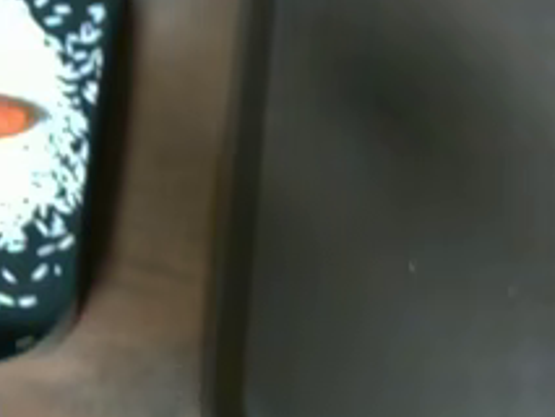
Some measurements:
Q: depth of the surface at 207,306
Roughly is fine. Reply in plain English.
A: That's 13 inches.
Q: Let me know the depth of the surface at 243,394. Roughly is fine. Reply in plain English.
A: Somewhere near 12 inches.
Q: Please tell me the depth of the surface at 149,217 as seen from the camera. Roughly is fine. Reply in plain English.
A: 13 inches, roughly.
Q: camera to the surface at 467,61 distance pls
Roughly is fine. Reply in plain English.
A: 14 inches, roughly.
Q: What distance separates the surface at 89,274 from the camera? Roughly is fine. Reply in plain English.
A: 13 inches or so.
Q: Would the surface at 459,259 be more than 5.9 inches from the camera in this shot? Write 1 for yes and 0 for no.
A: 1
